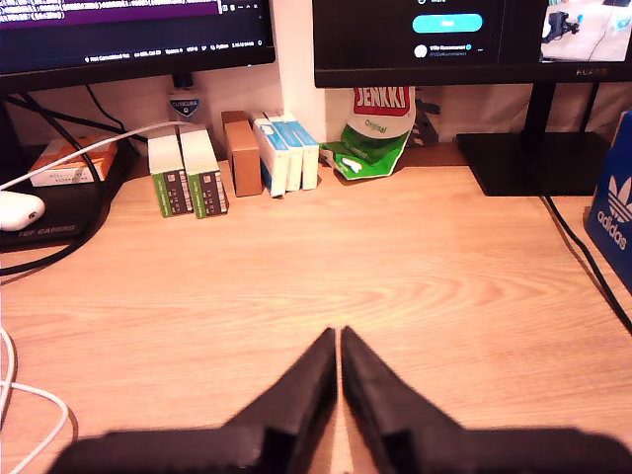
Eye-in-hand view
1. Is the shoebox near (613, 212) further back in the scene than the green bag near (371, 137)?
no
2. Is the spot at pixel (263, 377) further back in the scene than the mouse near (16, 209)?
no
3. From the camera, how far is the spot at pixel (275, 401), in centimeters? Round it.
9
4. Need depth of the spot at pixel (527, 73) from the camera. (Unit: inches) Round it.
18
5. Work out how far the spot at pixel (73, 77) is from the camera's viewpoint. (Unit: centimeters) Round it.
42
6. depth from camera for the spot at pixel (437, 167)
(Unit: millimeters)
553
